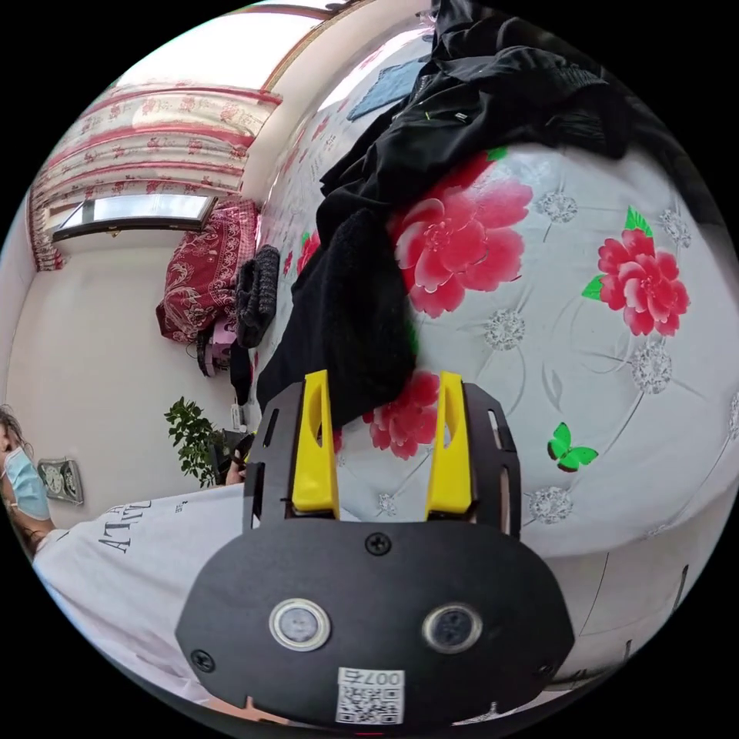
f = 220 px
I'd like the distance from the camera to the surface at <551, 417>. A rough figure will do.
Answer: The surface at <551, 417> is at a depth of 14 centimeters.
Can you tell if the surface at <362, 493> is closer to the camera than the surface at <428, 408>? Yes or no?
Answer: No
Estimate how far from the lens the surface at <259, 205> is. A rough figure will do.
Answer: Measured from the camera, the surface at <259, 205> is 142 centimeters away.
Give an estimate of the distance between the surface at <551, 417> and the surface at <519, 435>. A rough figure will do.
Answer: Taking depth into account, the surface at <551, 417> and the surface at <519, 435> are 3 centimeters apart.
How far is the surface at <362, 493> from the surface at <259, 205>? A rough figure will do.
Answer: distance from the surface at <362, 493> to the surface at <259, 205> is roughly 227 centimeters
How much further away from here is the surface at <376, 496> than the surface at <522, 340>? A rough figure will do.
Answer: The front-to-back separation from the surface at <522, 340> back to the surface at <376, 496> is 15 centimeters.
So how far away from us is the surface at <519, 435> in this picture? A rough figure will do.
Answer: The camera is separated from the surface at <519, 435> by 16 centimeters.
